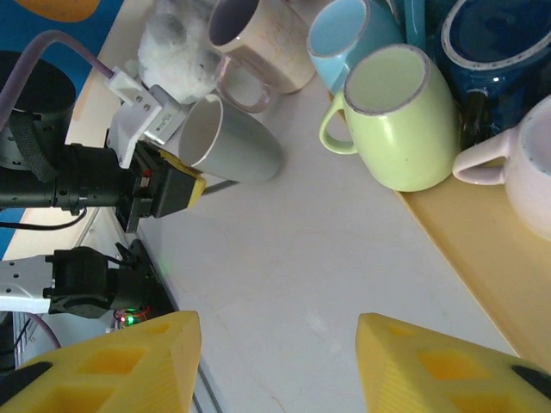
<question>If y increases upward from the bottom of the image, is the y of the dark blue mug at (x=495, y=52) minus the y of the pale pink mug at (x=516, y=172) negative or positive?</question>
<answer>positive</answer>
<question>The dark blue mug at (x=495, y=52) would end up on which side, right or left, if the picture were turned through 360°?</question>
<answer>right</answer>
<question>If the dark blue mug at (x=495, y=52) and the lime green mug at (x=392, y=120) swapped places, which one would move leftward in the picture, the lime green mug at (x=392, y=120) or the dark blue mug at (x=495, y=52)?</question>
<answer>the dark blue mug</answer>
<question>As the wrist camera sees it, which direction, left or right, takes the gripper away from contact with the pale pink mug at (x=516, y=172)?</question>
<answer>left</answer>
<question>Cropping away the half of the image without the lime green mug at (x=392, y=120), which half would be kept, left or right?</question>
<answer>right</answer>
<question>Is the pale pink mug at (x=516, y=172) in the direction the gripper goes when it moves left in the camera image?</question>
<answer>no</answer>
